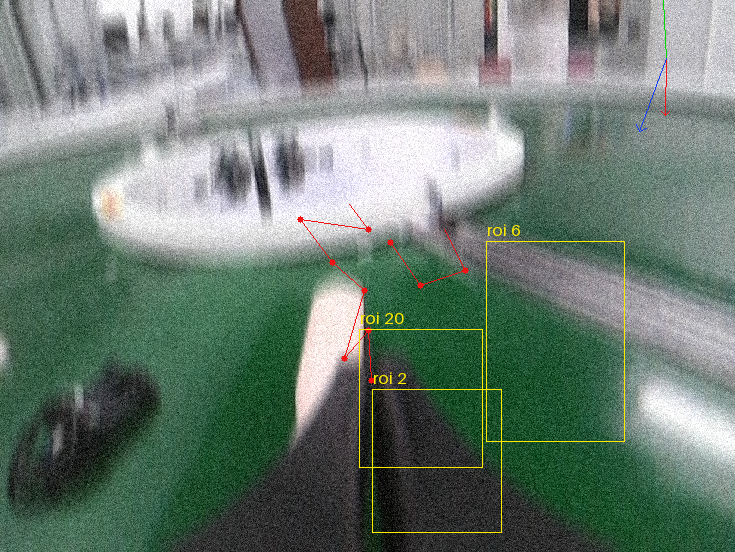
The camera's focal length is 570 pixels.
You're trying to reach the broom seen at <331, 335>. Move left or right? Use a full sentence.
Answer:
Relative to my fingers, the broom seen at <331, 335> is on my left.
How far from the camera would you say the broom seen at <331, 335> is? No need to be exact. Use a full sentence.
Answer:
The scene depth at the broom seen at <331, 335> is 14 inches.
